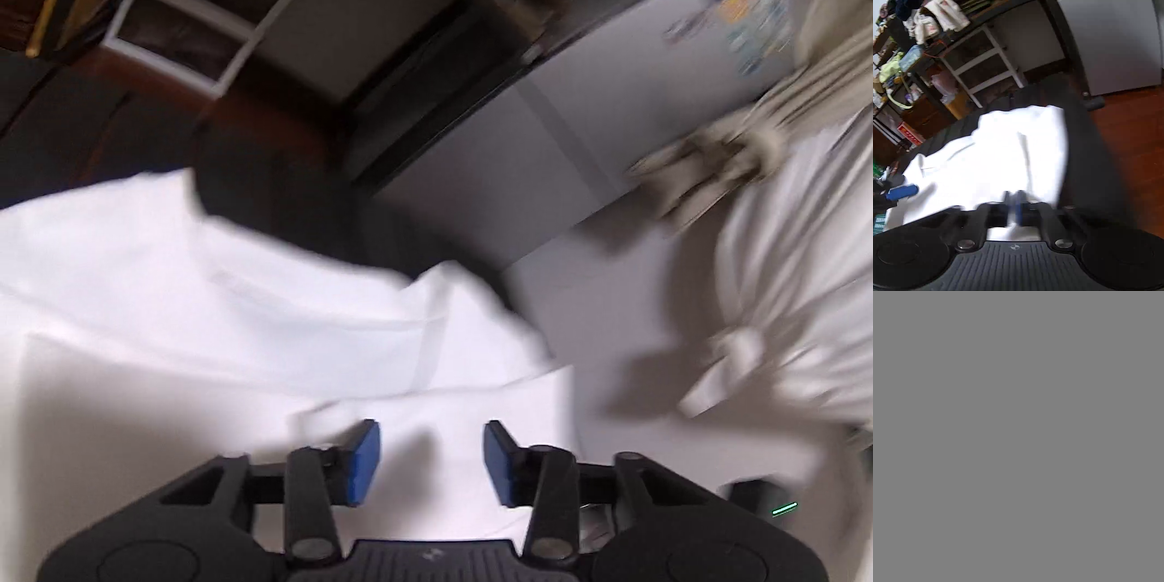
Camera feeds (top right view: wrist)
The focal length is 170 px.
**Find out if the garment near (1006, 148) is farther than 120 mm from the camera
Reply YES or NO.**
YES

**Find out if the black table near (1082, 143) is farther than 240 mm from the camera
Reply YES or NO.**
NO

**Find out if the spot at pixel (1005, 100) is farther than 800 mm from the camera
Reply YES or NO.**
NO

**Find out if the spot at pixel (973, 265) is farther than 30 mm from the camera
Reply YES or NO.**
YES

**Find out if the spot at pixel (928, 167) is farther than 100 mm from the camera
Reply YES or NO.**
YES

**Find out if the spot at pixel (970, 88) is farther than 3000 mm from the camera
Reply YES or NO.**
NO

